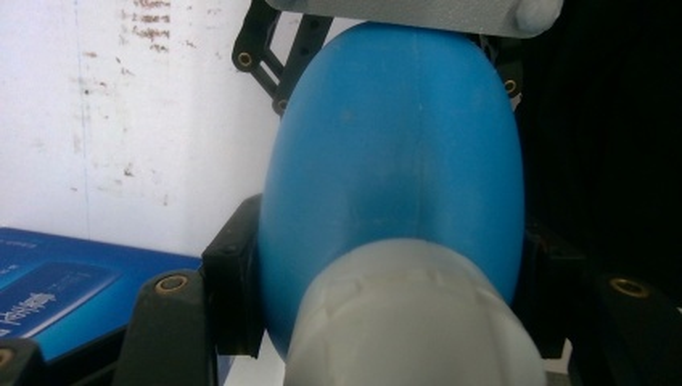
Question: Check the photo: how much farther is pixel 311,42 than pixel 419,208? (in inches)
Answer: 1.3 inches

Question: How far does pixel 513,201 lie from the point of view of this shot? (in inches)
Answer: 3.0 inches

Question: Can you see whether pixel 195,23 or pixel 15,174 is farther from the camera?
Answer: Pixel 15,174

